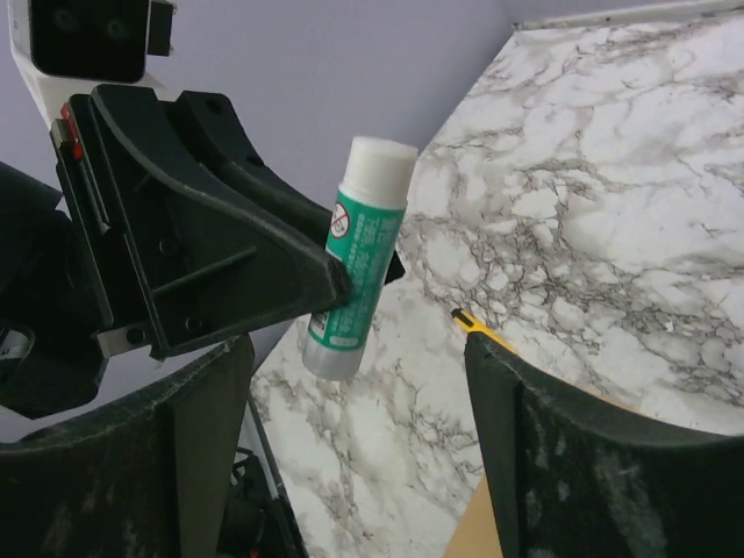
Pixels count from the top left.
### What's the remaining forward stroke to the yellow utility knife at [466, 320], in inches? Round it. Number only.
8

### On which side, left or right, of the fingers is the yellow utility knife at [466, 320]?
right

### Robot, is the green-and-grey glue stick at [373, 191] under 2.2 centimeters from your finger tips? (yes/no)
no

